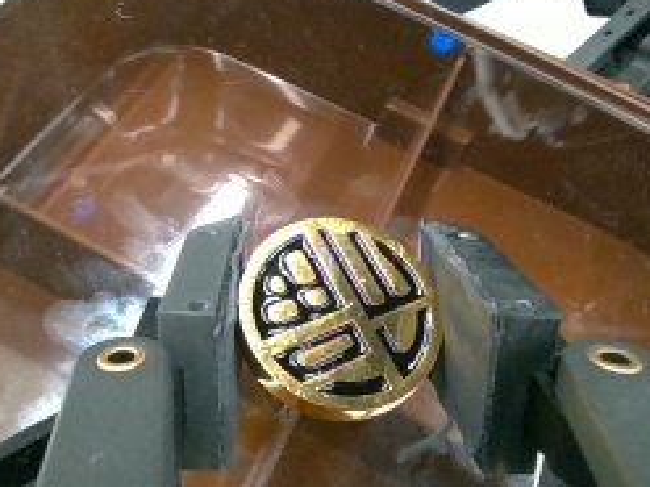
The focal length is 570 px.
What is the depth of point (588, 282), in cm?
20.7
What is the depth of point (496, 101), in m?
0.199
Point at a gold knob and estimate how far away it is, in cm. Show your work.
Position in the image: (340, 335)
Opposite edges: (319, 219), (356, 418)
Span in pixels = √((356 − 319)² + (418 − 219)²) = 202 px
Real span ≈ 3.5 cm
Depth = focal length × real span / span in pixels = 570 × 3.5 / 202 = 9.9 cm
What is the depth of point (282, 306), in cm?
9.3
